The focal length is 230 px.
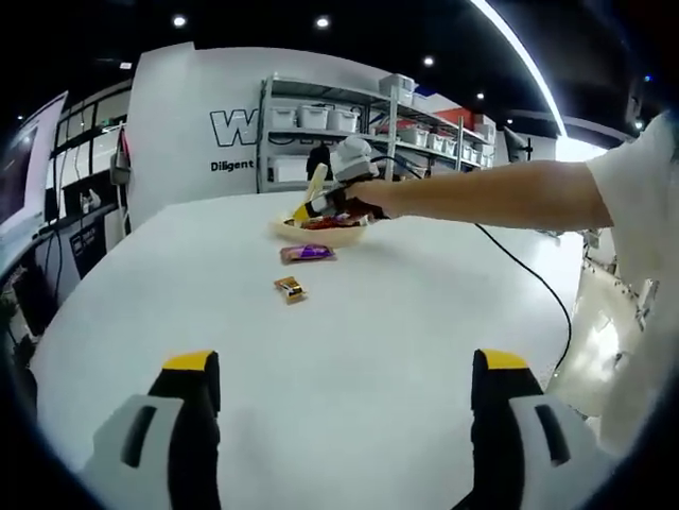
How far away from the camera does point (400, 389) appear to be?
15.1 centimetres

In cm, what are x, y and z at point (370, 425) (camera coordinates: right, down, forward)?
(1.9, 11.6, 12.1)

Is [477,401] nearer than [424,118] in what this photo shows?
Yes

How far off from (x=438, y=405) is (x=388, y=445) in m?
0.053

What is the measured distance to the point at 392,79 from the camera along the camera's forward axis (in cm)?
221.7

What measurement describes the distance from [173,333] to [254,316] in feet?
0.319

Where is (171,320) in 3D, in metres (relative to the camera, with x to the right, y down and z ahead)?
(-0.197, 0.074, 0.193)

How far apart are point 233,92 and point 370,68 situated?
1.961 m

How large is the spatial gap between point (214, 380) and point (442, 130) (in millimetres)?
4285

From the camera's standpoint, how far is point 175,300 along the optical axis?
0.745 ft

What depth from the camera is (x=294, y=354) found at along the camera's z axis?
0.182 metres

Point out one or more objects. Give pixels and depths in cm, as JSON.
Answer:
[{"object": "tray", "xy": [292, 231], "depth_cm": 42.7}, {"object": "purple sachet", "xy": [308, 253], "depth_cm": 35.2}]

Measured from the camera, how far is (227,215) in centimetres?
63.9

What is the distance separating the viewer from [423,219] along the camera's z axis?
0.713 meters

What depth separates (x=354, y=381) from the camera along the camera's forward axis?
0.158m

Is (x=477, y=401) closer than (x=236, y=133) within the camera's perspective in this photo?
Yes

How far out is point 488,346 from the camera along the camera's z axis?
0.611 ft

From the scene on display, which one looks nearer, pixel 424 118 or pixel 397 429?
pixel 397 429
